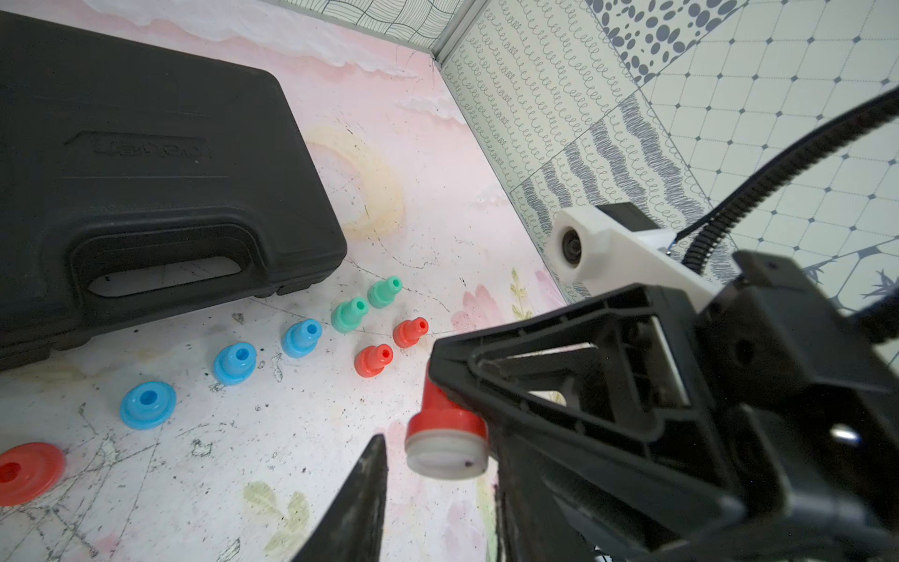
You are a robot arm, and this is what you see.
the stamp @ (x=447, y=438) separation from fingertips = 0.2 inches.
